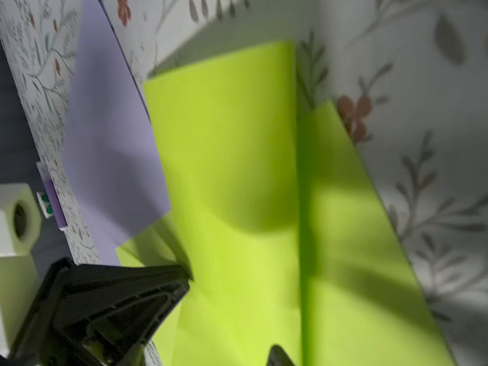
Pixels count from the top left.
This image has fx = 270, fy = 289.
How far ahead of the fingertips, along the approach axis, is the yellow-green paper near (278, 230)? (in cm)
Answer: 2.7
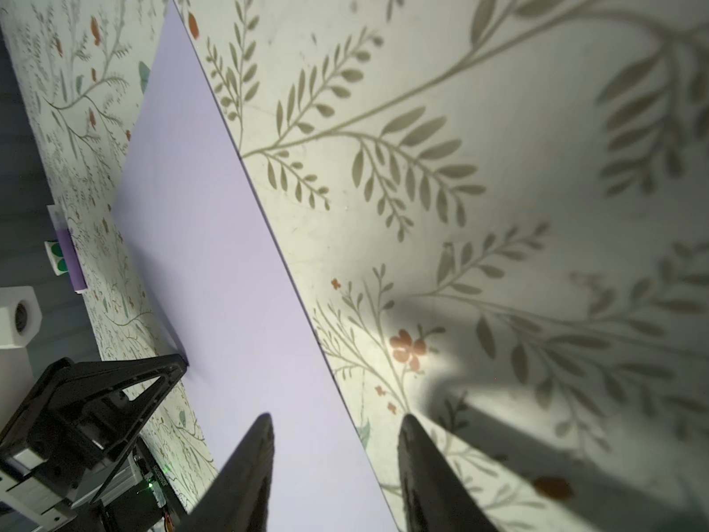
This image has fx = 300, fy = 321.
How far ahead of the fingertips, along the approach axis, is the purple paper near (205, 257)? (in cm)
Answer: 8.5
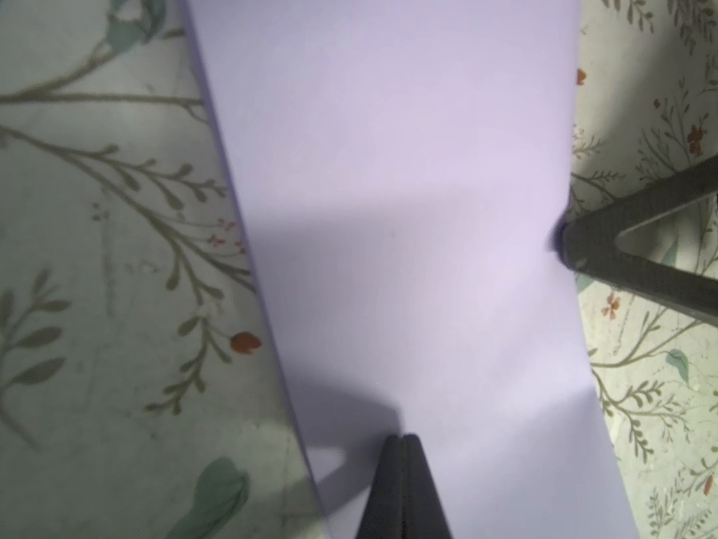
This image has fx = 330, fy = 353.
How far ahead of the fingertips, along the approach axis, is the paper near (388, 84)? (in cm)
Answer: 2.4
